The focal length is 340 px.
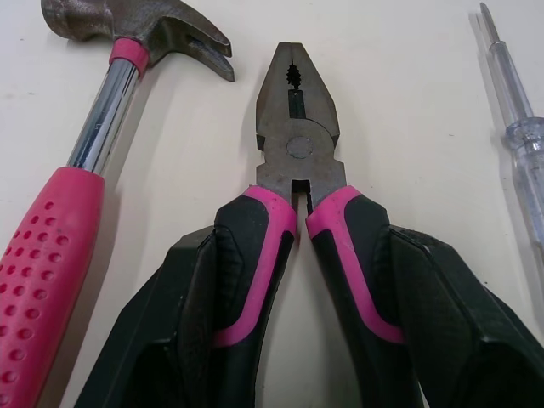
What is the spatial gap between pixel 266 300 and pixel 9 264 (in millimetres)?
67

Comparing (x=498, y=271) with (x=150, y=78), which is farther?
(x=150, y=78)

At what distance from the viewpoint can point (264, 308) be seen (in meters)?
0.083

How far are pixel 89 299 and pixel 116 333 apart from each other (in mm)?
40

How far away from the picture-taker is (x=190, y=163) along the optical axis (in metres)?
0.113

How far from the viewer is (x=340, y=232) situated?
86 mm

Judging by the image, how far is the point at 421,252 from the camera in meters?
0.076

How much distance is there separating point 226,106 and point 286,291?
0.228ft

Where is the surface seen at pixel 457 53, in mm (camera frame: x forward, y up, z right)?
(132, 60, 73)

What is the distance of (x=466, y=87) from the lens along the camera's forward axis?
0.412 feet

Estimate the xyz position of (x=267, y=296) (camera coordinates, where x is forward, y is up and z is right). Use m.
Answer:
(0.083, -0.023, -0.002)

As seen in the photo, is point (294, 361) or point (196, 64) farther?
point (196, 64)

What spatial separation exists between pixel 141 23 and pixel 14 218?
0.258 ft

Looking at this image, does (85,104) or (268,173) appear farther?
(85,104)

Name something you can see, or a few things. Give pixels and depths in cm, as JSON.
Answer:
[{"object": "pliers", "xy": [297, 144], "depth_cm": 10.0}]

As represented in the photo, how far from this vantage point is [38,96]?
0.123 m

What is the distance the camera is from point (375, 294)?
0.260ft

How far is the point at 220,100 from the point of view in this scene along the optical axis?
12.3 centimetres
